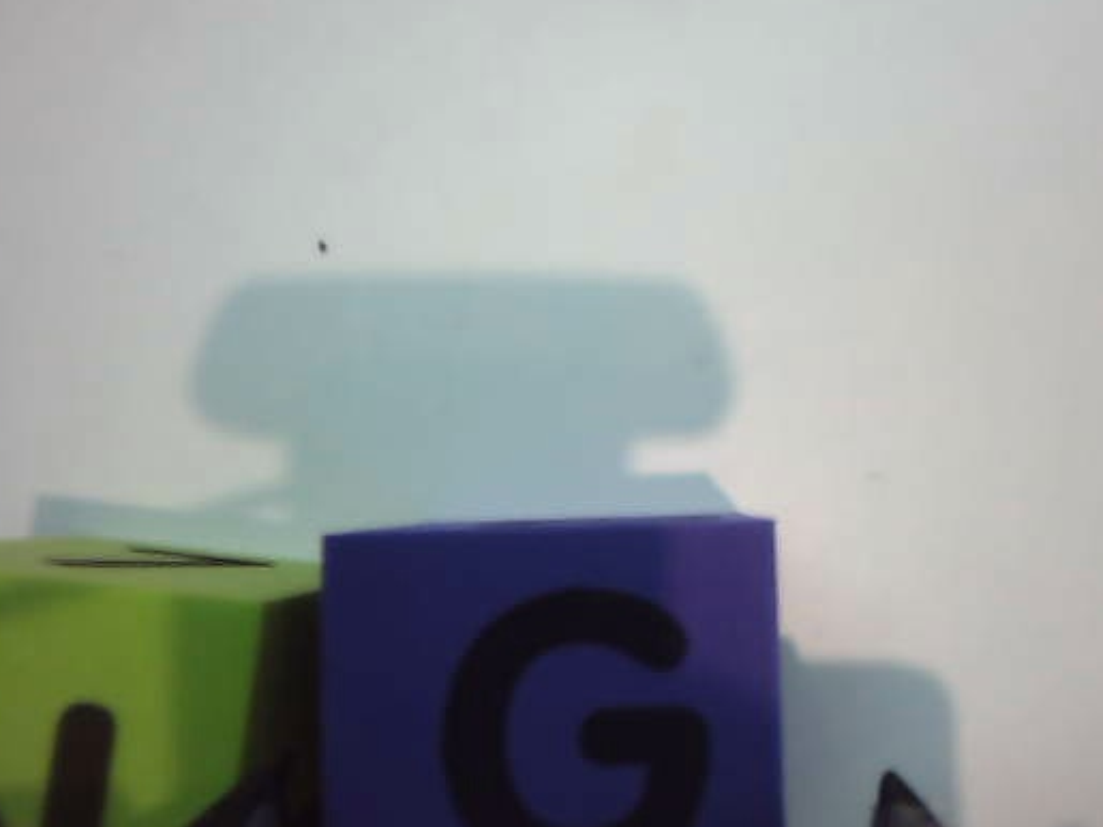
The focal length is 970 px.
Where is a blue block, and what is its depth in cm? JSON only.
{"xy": [553, 693], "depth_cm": 9.6}
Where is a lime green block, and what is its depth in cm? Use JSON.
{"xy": [195, 645], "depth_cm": 10.5}
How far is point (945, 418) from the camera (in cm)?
15.6
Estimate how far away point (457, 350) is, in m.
0.157
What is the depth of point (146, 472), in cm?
15.5
